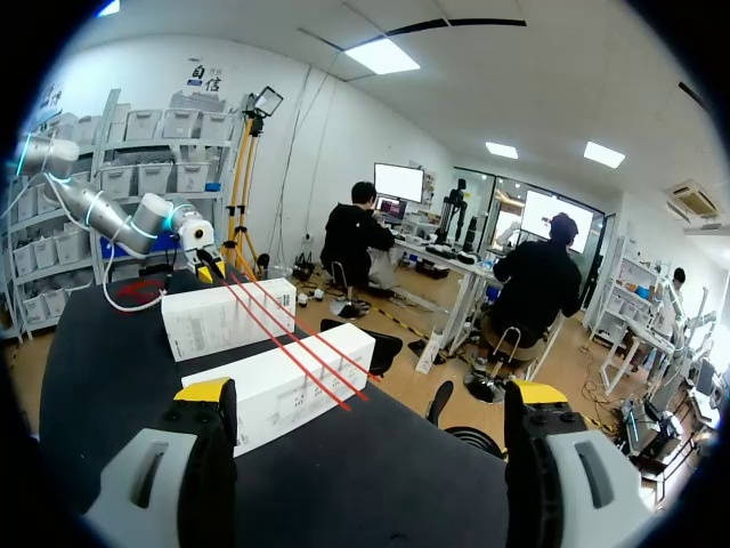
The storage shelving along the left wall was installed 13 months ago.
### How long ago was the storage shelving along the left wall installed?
The storage shelving was installed 13 months ago.

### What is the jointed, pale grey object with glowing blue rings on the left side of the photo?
A robotic arm

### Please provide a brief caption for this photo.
Robotics workspace with people at desks

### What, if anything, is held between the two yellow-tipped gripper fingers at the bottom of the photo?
The two gripper fingers are apart and are holding nothing.

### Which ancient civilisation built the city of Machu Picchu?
Machu Picchu was built by the Inca civilisation.

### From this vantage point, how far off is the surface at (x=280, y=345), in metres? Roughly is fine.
0.3 meters

